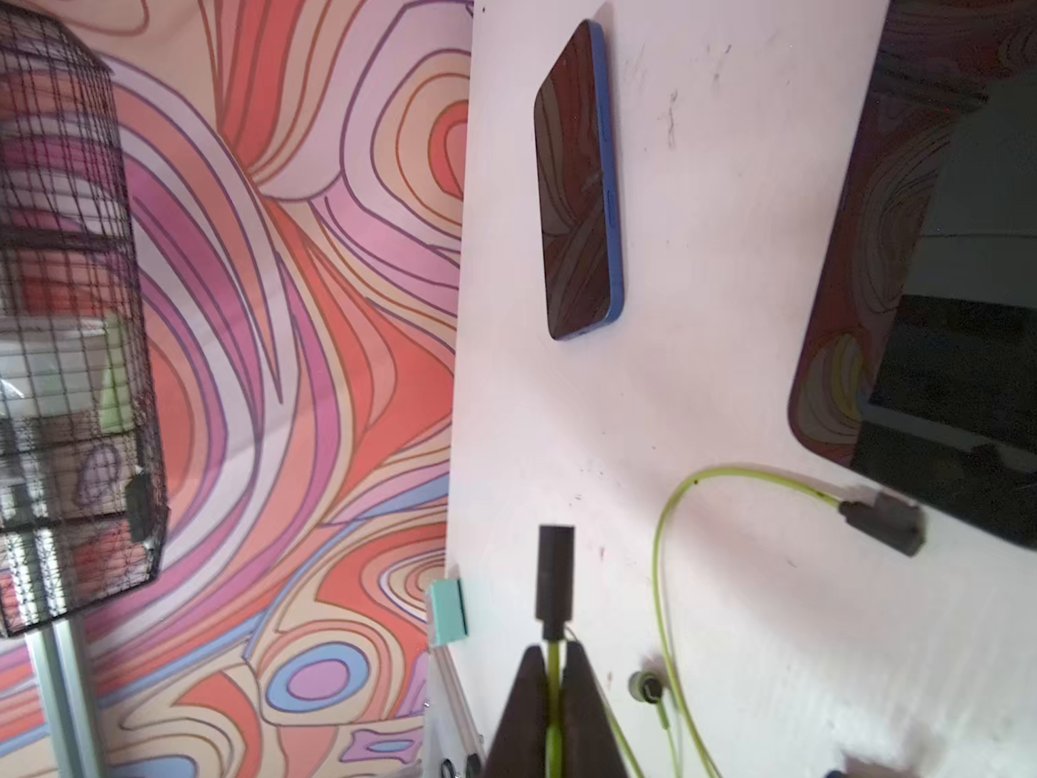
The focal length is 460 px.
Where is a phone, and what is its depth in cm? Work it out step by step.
Pixel: (572, 103)
Edges: (568, 42), (586, 330)
Size in the image = √((586 - 568)² + (330 - 42)²) = 289 px
True size ≈ 15.4 cm
Depth = focal length · true size / size in the image = 460 · 15.4 / 289 = 24.5 cm
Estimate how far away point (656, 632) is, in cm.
21.9
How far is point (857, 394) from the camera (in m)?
0.131
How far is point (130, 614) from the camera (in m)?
0.479
